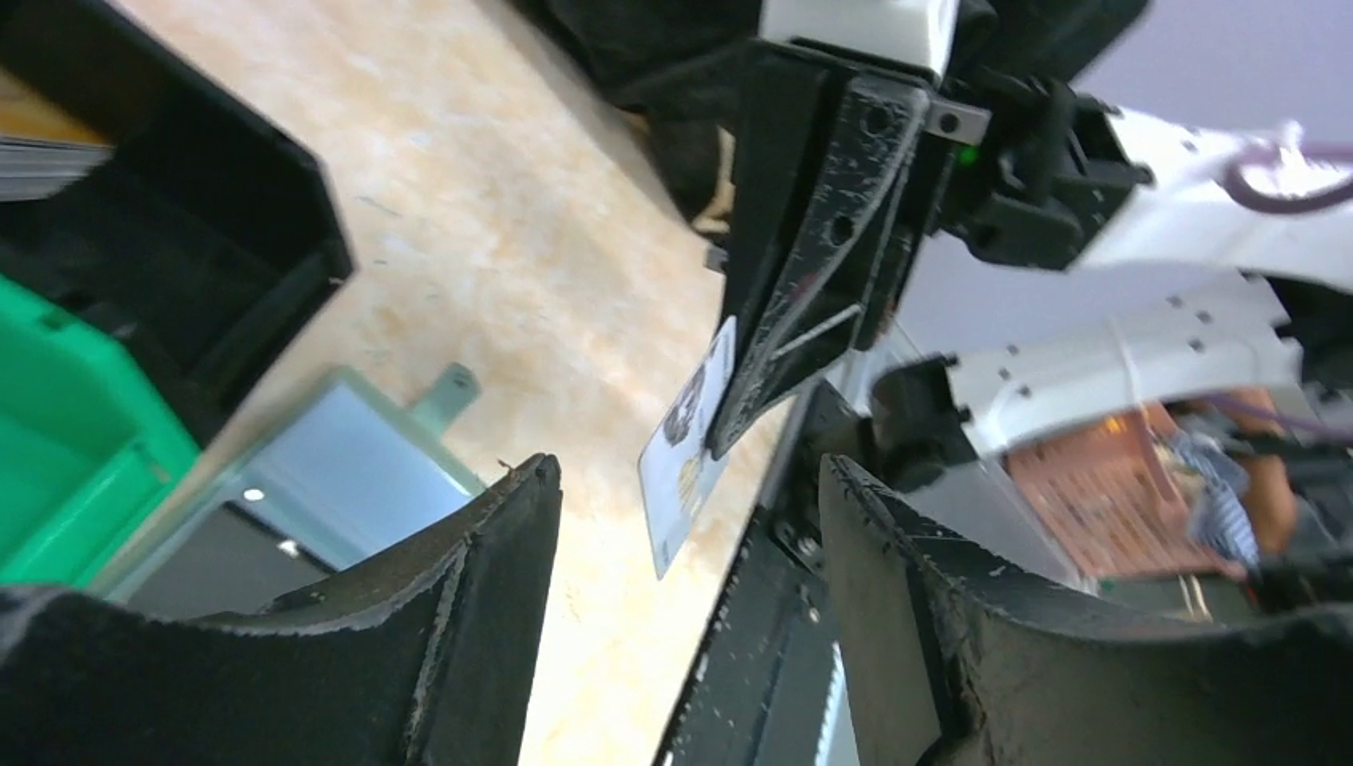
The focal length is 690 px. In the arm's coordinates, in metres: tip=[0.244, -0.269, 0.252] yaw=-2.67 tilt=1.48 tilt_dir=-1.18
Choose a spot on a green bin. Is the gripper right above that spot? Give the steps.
Green bin: pixel (96, 442)
Where the gripper would land: (351, 656)
Error right in the picture ≈ -0.117 m
Error up in the picture ≈ 0.057 m
Picture right, in the arm's axes = (cos(yaw), sin(yaw)) = (cos(-2.67), sin(-2.67)) = (-0.891, -0.454)
Picture up, in the arm's axes = (-sin(yaw), cos(yaw)) = (0.454, -0.891)
Move = error right × picture right + error up × picture up = -0.117 × (-0.891, -0.454) + 0.057 × (0.454, -0.891) = (0.130, 0.002) m
Target = tip + move = (0.244, -0.269) + (0.130, 0.002) = (0.374, -0.267) m
Distance to move = √(0.130² + 0.002²) = 0.130 m
Lined up (within 0.02 m)? 0.130 ≥ 0.02, so no
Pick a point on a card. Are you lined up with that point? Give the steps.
Card: pixel (678, 466)
Where the gripper would land: (351, 656)
Error right in the picture ≈ 0.030 m
Error up in the picture ≈ 0.026 m
Picture right, in the arm's axes = (cos(yaw), sin(yaw)) = (cos(-2.67), sin(-2.67)) = (-0.891, -0.454)
Picture up, in the arm's axes = (-sin(yaw), cos(yaw)) = (0.454, -0.891)
Move = error right × picture right + error up × picture up = 0.030 × (-0.891, -0.454) + 0.026 × (0.454, -0.891) = (-0.015, -0.037) m
Target = tip + move = (0.244, -0.269) + (-0.015, -0.037) = (0.229, -0.306) m
Distance to move = √((-0.015)² + (-0.037)²) = 0.040 m
Lined up (within 0.02 m)? 0.040 ≥ 0.02, so no
